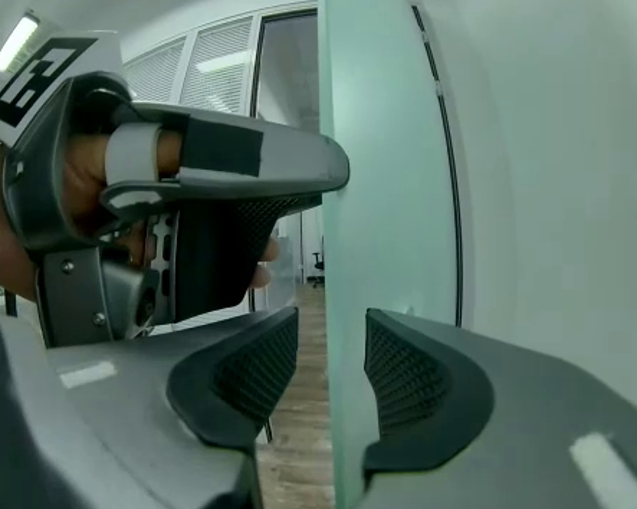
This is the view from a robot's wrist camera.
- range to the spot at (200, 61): 78 cm
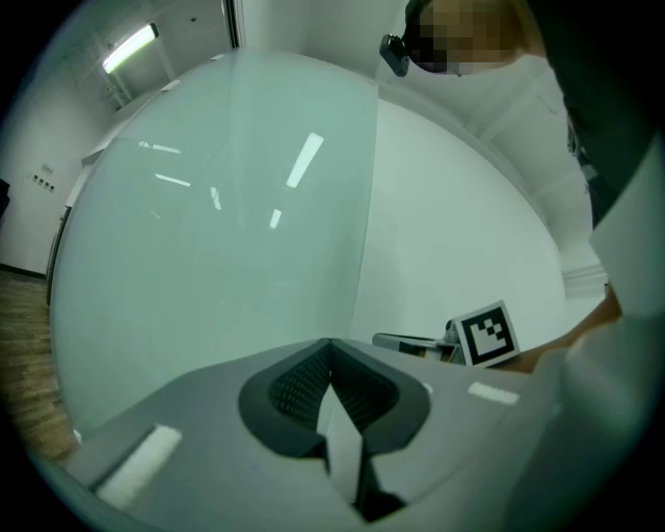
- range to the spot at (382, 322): 40 cm
